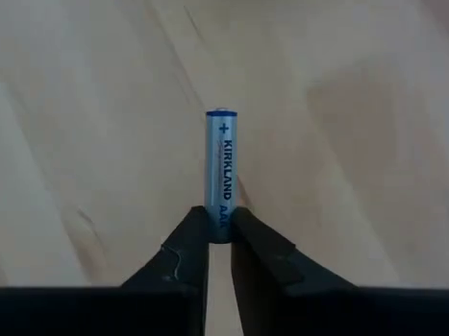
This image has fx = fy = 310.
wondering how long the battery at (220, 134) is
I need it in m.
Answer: About 0.044 meters, I think.
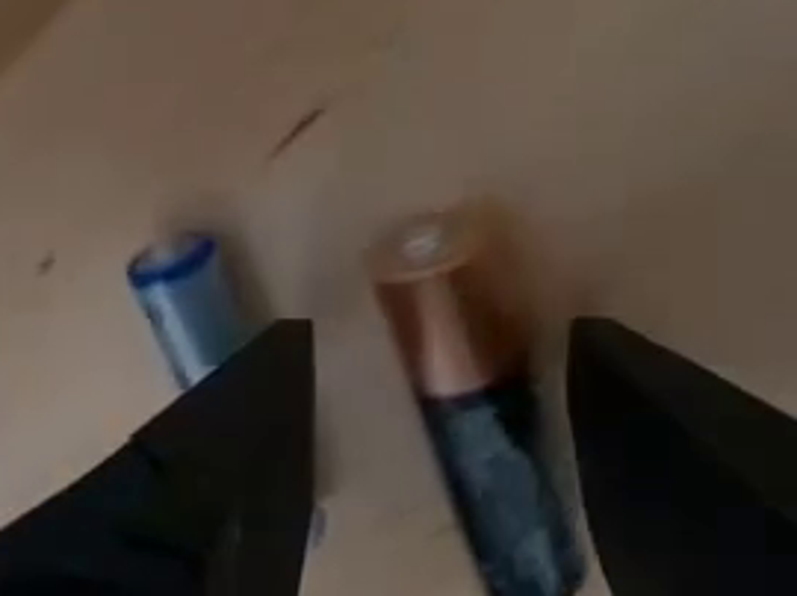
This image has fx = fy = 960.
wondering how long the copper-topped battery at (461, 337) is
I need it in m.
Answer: About 0.020 meters, I think.
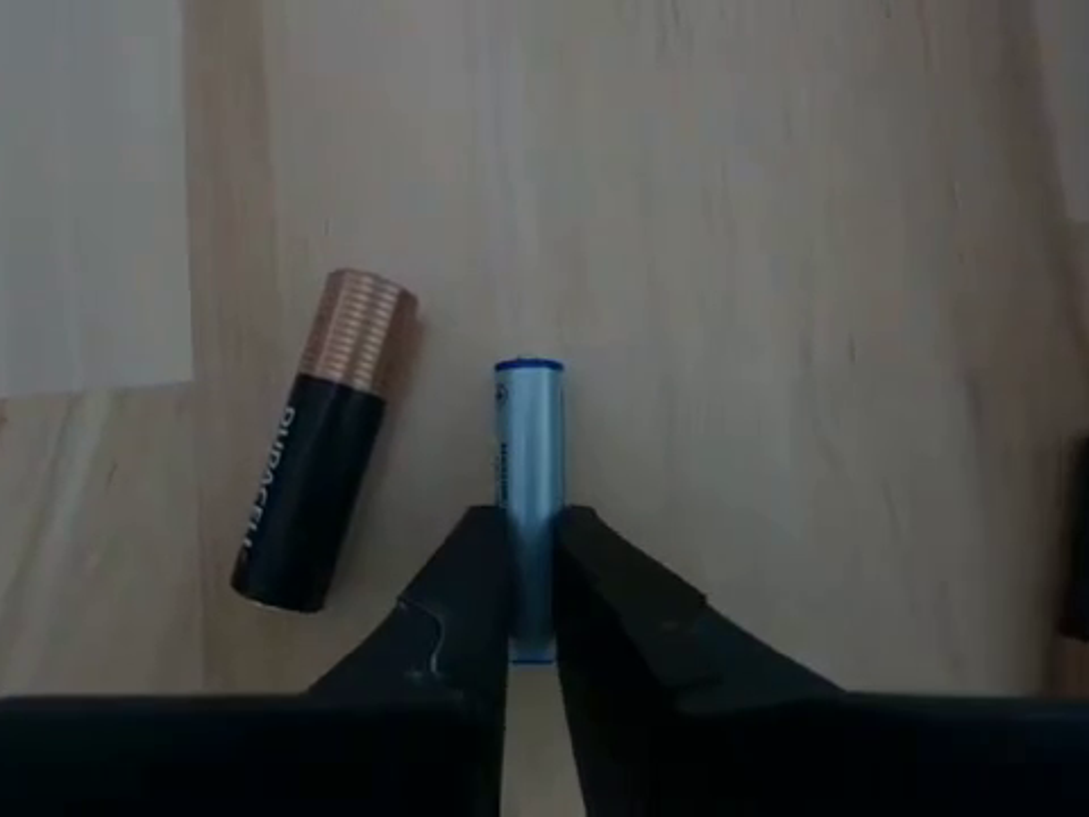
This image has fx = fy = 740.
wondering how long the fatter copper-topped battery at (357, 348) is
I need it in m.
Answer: About 0.047 meters, I think.
